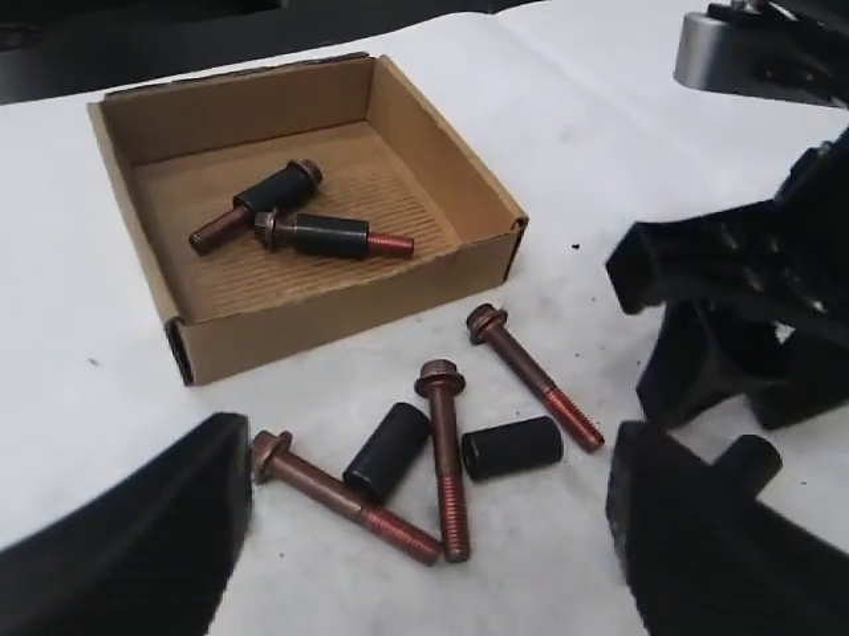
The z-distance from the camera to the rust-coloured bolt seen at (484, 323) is 11 inches.
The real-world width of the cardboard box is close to 6 inches.
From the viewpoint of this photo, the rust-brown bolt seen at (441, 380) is 10 inches away.
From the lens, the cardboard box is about 14 inches away.
